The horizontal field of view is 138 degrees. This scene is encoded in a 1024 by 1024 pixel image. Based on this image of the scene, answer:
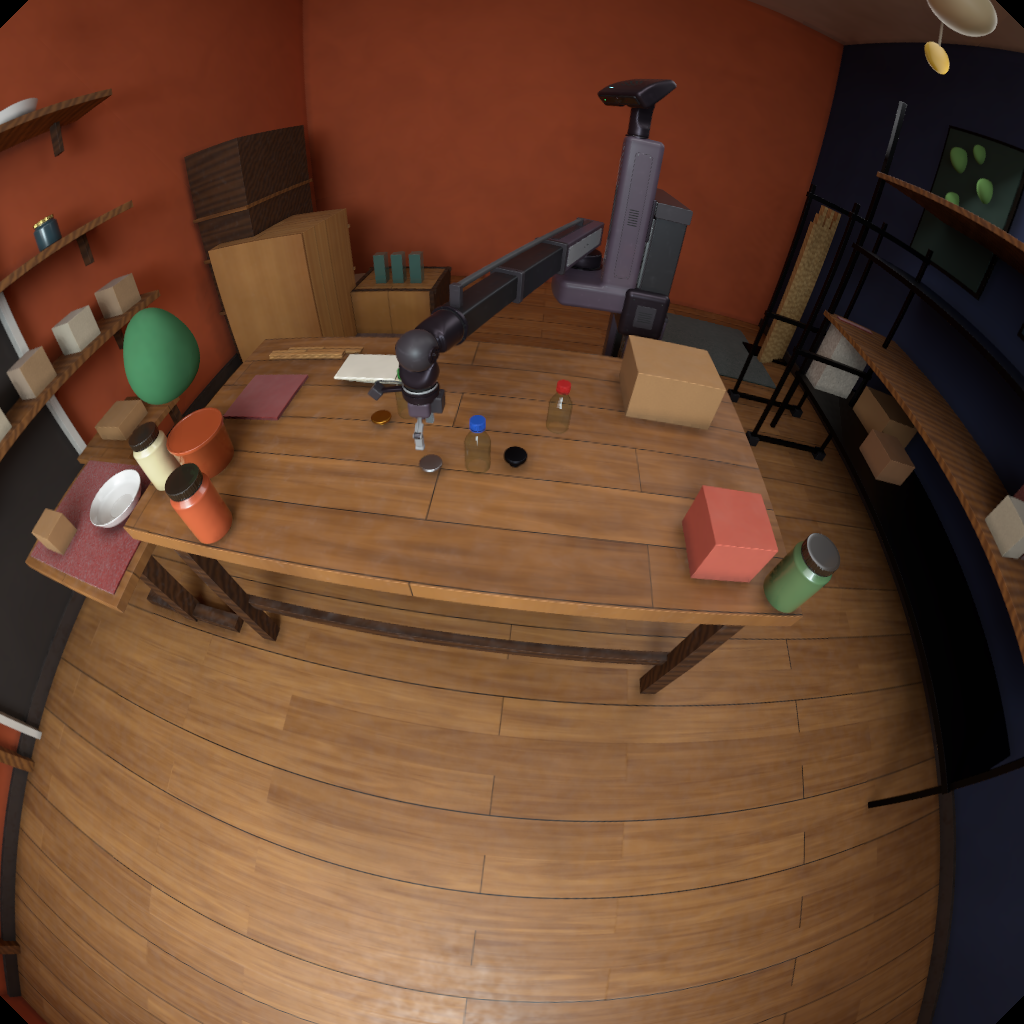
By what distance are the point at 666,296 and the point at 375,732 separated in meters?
1.71

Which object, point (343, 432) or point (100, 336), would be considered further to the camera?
point (100, 336)

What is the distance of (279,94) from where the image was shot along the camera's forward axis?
5.799ft

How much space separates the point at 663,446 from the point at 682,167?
3.20 meters

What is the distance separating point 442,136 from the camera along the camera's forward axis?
2.47 meters

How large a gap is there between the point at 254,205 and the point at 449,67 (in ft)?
6.45

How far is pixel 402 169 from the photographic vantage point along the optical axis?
2.71m

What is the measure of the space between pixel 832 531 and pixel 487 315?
221.6 cm

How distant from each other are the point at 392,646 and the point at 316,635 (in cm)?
30.7

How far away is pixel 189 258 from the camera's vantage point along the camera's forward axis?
1.75 metres

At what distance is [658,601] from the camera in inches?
29.24

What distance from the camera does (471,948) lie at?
81.1 cm

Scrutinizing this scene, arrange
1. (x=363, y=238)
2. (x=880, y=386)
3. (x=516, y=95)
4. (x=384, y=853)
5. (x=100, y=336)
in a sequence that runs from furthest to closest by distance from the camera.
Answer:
(x=363, y=238) > (x=516, y=95) > (x=880, y=386) > (x=100, y=336) > (x=384, y=853)

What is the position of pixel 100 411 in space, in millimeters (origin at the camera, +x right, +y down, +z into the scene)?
(-2114, -516, 1405)

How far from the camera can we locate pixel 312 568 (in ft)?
2.44

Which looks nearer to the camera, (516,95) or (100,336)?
(100,336)

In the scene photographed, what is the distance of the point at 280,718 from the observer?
123.6 cm

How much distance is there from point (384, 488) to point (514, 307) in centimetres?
277.8

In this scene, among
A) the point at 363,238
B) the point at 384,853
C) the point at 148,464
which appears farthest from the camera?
the point at 363,238

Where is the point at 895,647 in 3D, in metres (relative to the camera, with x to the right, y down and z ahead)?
(1.966, 0.695, 1.467)

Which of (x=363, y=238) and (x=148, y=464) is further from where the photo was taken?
(x=363, y=238)

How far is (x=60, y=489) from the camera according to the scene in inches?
47.09

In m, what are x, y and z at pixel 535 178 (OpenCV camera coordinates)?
(0.194, -2.750, 2.747)
